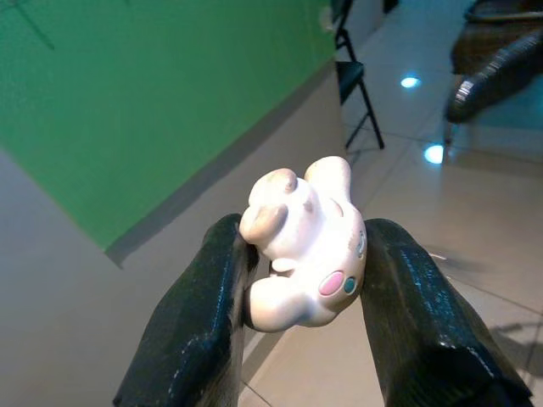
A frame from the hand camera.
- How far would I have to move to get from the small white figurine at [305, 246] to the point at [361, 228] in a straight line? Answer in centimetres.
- 1.5 centimetres.
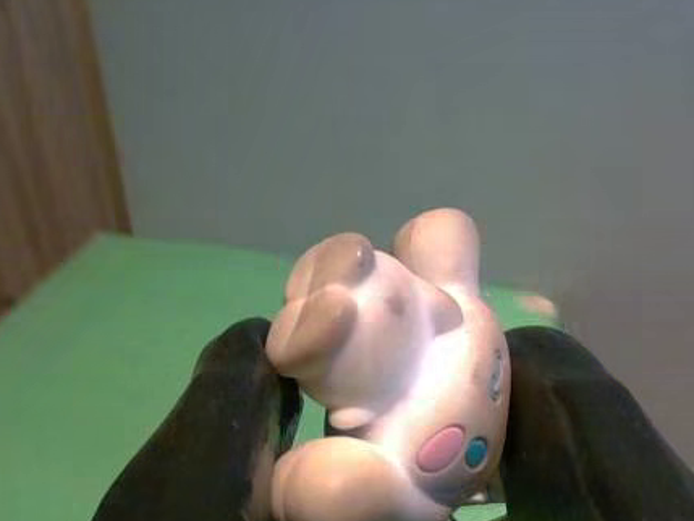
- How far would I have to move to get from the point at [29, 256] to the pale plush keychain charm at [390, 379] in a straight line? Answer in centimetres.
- 94.5 centimetres.
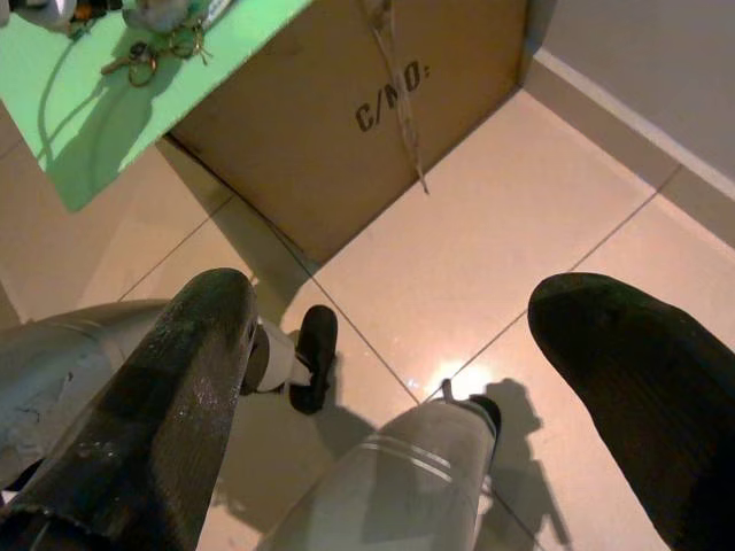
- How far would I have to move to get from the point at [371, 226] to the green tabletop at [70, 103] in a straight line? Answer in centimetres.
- 48.9 centimetres.
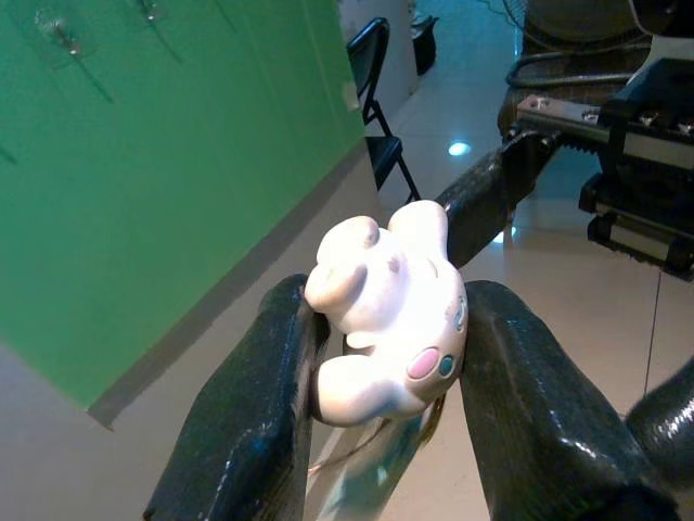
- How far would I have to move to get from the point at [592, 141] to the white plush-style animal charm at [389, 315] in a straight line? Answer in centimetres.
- 9.5 centimetres.
